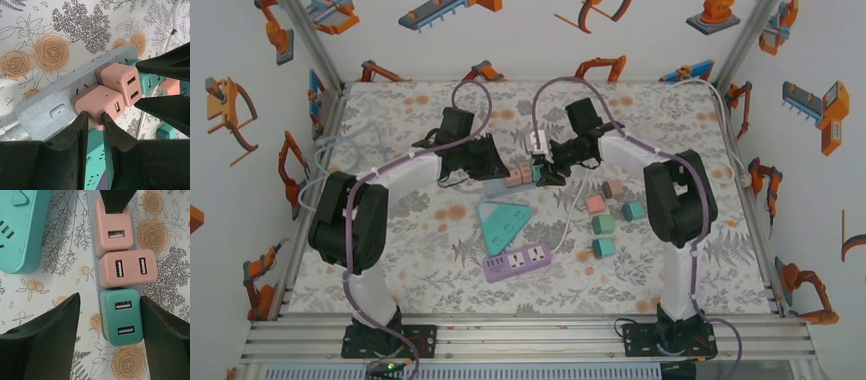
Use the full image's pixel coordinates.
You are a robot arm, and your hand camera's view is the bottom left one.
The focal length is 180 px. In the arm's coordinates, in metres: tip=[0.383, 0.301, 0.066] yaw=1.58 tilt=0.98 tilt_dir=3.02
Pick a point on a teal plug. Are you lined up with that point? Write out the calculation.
Teal plug: pixel (122, 316)
Where the gripper would land, going straight down: (109, 299)
Gap right in the image ≈ 0.006 m
Gap up in the image ≈ -0.011 m
Image right, in the arm's axes = (cos(yaw), sin(yaw)) = (cos(1.58), sin(1.58)) = (-0.009, 1.000)
Image up, in the arm's axes = (-sin(yaw), cos(yaw)) = (-1.000, -0.009)
Move = gap right * image right + gap up * image up = 0.006 * (-0.009, 1.000) + (-0.011) * (-1.000, -0.009) = (0.011, 0.006) m
Target = tip + move = (0.383, 0.301) + (0.011, 0.006) = (0.394, 0.307) m
Length of the move = sqrt(0.011^2 + 0.006^2) = 0.013 m
Lined up (within 0.02 m)? 0.013 < 0.02, so yes
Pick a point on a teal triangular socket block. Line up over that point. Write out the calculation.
Teal triangular socket block: pixel (4, 212)
Where the gripper would land, going straight down: (109, 299)
Gap right in the image ≈ -0.090 m
Gap up in the image ≈ 0.075 m
Image right, in the arm's axes = (cos(yaw), sin(yaw)) = (cos(1.58), sin(1.58)) = (-0.009, 1.000)
Image up, in the arm's axes = (-sin(yaw), cos(yaw)) = (-1.000, -0.009)
Move = gap right * image right + gap up * image up = -0.090 * (-0.009, 1.000) + 0.075 * (-1.000, -0.009) = (-0.074, -0.091) m
Target = tip + move = (0.383, 0.301) + (-0.074, -0.091) = (0.309, 0.210) m
Length of the move = sqrt((-0.074)^2 + (-0.091)^2) = 0.117 m
Lined up before moving (within 0.02 m)? 0.117 >= 0.02, so no
